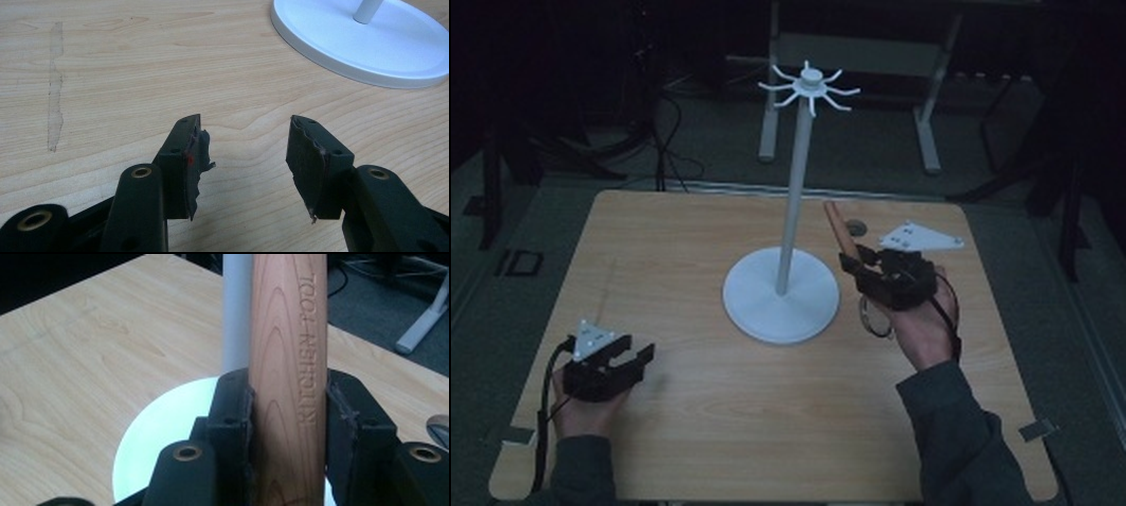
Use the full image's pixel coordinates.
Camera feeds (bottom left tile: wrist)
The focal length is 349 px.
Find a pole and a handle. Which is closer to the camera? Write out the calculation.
Pole: at (236, 280), depth ≈ 30.1 cm
Handle: at (289, 366), depth ≈ 9.1 cm
Comparison: 9.1 < 30.1
Closer to the camera: handle
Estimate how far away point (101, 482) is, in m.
0.308
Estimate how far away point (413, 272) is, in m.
1.874
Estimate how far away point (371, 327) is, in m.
1.570
